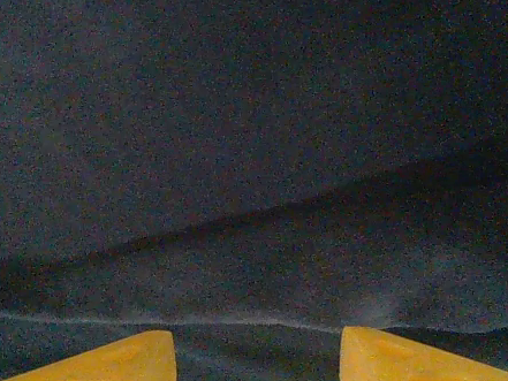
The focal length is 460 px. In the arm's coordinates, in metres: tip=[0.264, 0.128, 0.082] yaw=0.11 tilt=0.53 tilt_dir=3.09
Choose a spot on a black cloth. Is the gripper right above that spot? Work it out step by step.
Black cloth: pixel (251, 130)
Going straight down, the gripper lands at: (349, 233)
Error right in the picture: about -0.038 m
Error up in the picture: about 0.026 m
Picture right, in the arm's axes = (cos(yaw), sin(yaw)) = (cos(0.11), sin(0.11)) = (0.994, 0.110)
Picture up, in the arm's axes = (-sin(yaw), cos(yaw)) = (-0.110, 0.994)
Move = error right * picture right + error up * picture up = -0.038 * (0.994, 0.110) + 0.026 * (-0.110, 0.994) = (-0.041, 0.022) m
New position = tip + move = (0.264, 0.128) + (-0.041, 0.022) = (0.223, 0.150) m
Distance to move = sqrt((-0.041)^2 + 0.022^2) = 0.047 m
Lined up (within 0.02 m)? 0.047 >= 0.02, so no
